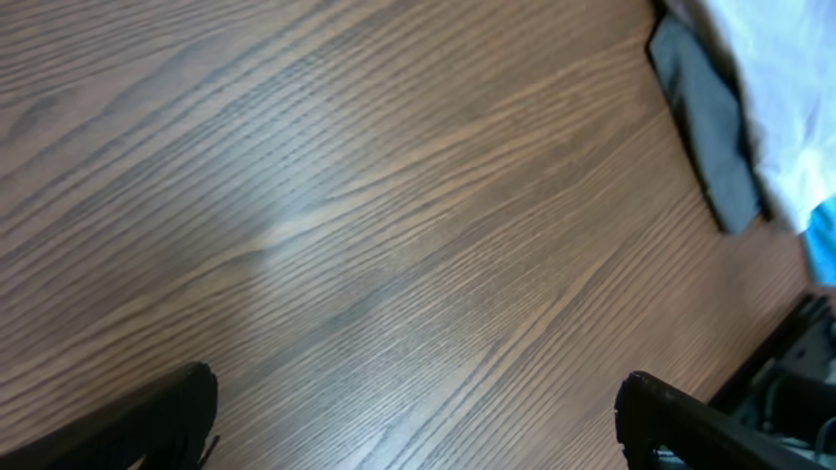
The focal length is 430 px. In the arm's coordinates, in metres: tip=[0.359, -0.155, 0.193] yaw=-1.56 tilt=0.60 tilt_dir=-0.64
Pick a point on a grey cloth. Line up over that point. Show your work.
Grey cloth: at (703, 102)
Spot straight below the gripper: (300, 289)
Error right in the picture ≈ 0.361 m
Error up in the picture ≈ 0.167 m
Picture right, in the arm's axes = (cos(yaw), sin(yaw)) = (cos(-1.56), sin(-1.56)) = (0.011, -1.000)
Picture up, in the arm's axes = (-sin(yaw), cos(yaw)) = (1.000, 0.011)
Move = error right · picture right + error up · picture up = 0.361 · (0.011, -1.000) + 0.167 · (1.000, 0.011) = (0.171, -0.359) m
New position = tip + move = (0.359, -0.155) + (0.171, -0.359) = (0.530, -0.514) m
Distance to move = √(0.171² + (-0.359)²) = 0.398 m
Lined up before the move (within 0.02 m)? 0.398 ≥ 0.02, so no
